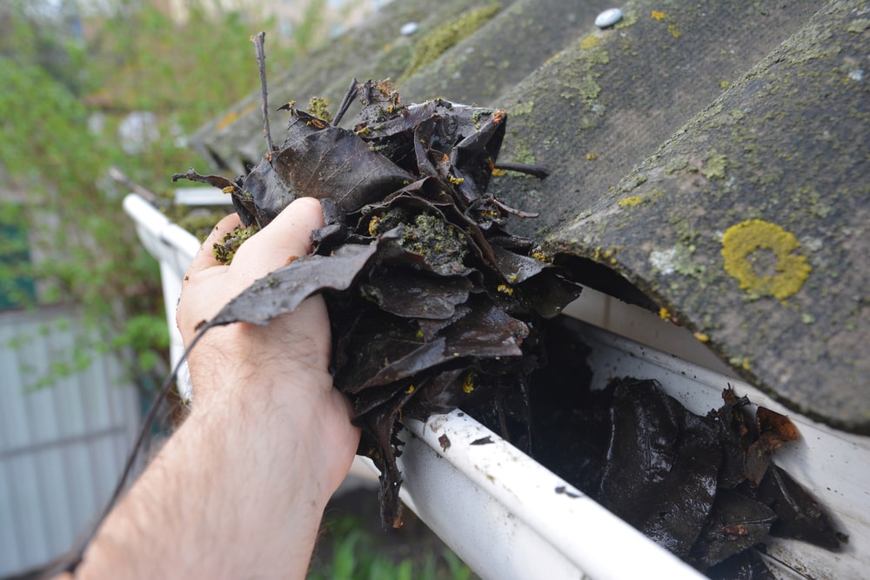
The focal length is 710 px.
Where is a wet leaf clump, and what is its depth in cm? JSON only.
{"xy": [403, 262], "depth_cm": 40.7}
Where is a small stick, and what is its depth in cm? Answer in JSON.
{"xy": [263, 84], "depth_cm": 48.9}
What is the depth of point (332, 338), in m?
0.43
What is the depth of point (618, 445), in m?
0.46
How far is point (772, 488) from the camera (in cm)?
41.8
